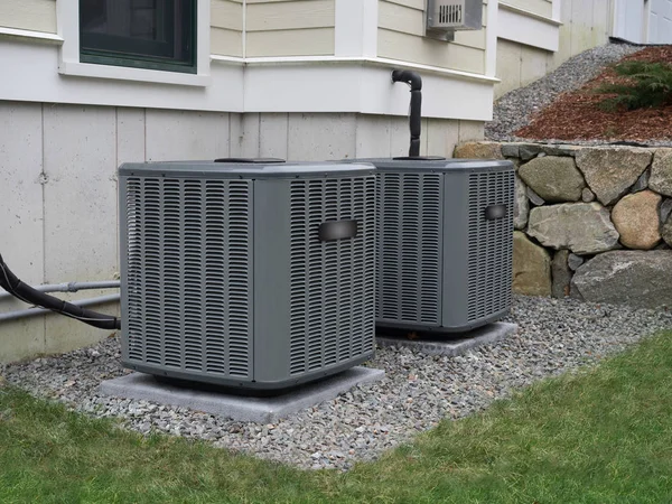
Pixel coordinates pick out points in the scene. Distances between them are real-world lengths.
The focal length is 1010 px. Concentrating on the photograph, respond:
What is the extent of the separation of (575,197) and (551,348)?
1.66 metres

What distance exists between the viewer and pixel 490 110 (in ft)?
25.4

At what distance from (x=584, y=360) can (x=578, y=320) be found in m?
0.97

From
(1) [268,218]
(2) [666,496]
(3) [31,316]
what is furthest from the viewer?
(3) [31,316]

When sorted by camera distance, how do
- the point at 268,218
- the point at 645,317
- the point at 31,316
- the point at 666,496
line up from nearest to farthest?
the point at 666,496 → the point at 268,218 → the point at 31,316 → the point at 645,317

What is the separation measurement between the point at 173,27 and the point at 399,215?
1791 millimetres

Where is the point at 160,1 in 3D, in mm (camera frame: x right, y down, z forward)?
(-1019, -1456, 5879)

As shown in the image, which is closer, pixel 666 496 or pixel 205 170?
pixel 666 496

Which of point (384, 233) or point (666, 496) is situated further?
point (384, 233)

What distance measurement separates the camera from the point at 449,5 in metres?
6.69

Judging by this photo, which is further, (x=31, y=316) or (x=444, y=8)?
(x=444, y=8)

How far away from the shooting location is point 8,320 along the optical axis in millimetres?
4934

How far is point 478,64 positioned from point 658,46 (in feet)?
16.5

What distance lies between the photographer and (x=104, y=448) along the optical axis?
3.83 m

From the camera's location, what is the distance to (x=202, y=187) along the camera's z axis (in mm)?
4160

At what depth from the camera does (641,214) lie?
6754mm

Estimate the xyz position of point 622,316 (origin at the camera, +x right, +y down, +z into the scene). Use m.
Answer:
(1.85, 0.42, 6.54)

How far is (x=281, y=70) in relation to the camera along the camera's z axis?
20.9ft

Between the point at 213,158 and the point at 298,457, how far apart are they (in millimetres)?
2876

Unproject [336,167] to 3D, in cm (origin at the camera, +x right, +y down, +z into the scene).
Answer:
(0, -37, 441)

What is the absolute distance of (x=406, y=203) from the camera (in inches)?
215

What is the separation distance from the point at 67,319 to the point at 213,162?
1419 mm

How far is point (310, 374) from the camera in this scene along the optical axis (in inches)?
172
